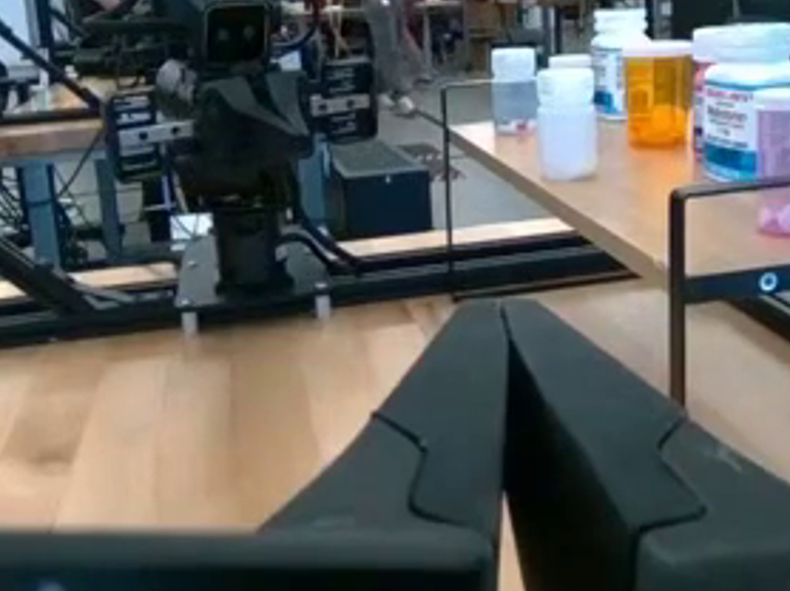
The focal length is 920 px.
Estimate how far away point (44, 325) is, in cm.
73.4
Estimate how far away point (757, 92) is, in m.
0.463
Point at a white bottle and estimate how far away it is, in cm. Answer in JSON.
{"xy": [754, 49], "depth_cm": 47.9}
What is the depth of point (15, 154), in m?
1.887
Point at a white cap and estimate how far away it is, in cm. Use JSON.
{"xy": [510, 63], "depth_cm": 68.7}
